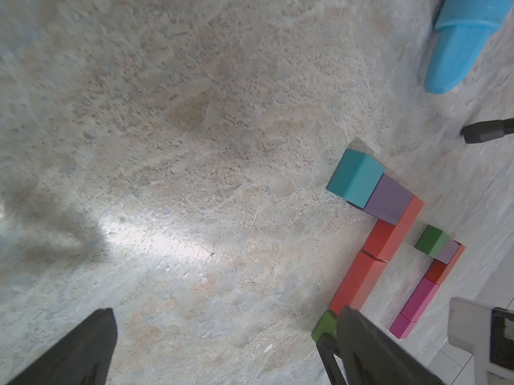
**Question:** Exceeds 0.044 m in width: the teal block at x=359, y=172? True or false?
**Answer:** False.

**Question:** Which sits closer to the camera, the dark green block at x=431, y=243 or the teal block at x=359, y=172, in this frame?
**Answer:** The teal block.

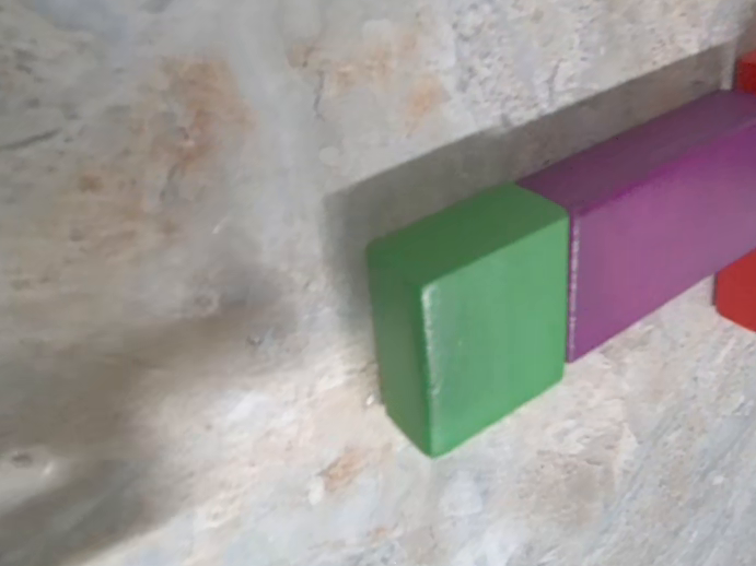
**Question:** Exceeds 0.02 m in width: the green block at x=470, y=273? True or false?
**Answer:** True.

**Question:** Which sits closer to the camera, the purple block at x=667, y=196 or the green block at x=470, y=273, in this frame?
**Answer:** The green block.

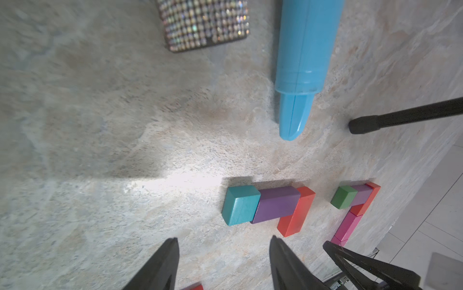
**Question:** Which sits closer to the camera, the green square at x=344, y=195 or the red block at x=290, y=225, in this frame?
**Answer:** The red block.

